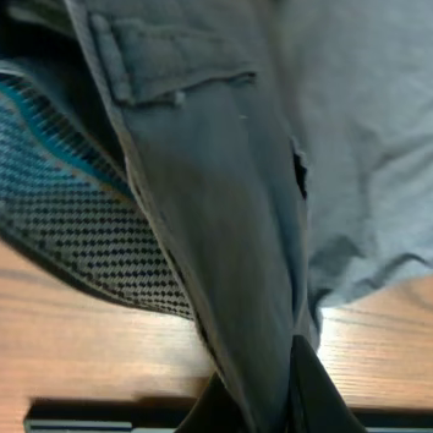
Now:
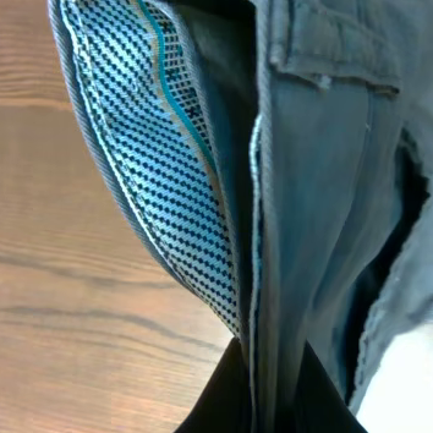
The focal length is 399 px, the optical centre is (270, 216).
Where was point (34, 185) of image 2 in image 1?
out of view
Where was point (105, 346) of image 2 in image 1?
out of view
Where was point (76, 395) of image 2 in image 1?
out of view
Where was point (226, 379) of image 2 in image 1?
on the gripper
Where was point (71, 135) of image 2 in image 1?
out of view
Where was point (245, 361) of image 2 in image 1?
on the gripper
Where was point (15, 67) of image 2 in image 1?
out of view
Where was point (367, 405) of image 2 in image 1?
hidden
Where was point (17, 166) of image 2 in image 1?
out of view
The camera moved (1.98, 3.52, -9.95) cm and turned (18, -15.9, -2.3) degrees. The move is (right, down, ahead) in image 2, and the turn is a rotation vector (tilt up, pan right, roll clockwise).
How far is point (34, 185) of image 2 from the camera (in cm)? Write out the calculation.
Same point in image 1: out of view, so can't triangulate
Estimated depth: about 48.1 cm
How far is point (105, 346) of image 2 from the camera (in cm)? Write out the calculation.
Same point in image 1: out of view, so can't triangulate
Estimated depth: about 47.8 cm
